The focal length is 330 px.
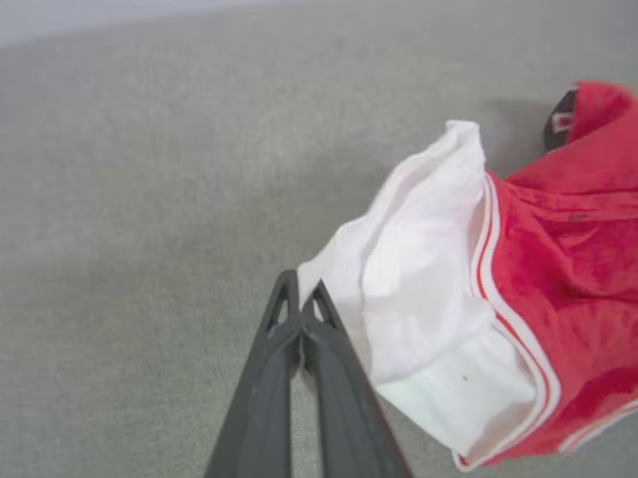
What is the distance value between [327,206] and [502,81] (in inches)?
7.22

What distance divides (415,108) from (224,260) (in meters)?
0.180

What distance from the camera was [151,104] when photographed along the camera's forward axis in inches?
9.14

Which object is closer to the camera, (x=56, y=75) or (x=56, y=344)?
(x=56, y=344)

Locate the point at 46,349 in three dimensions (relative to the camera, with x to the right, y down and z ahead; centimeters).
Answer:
(-16.1, 6.6, 18.2)

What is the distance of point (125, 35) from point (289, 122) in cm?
16.2

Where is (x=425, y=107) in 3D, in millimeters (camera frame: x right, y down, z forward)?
(81, -100, 249)

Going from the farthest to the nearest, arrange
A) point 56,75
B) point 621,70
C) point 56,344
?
1. point 621,70
2. point 56,75
3. point 56,344

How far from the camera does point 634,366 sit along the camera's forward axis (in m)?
0.199

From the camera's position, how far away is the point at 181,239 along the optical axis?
0.205 metres

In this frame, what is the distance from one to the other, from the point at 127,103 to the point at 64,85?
0.188ft

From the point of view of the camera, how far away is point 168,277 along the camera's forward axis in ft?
0.647

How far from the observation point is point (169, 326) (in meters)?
0.190

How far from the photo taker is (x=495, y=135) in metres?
0.246

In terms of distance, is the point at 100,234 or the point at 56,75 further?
the point at 56,75

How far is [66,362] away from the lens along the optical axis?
181 millimetres

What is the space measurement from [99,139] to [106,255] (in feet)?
0.291

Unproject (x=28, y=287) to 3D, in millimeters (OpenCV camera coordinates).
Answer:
(-181, 31, 190)

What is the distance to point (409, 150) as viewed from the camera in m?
0.237

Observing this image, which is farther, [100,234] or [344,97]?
[344,97]

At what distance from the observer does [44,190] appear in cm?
20.7

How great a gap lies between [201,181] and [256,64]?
0.109m

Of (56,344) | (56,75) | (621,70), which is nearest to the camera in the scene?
(56,344)
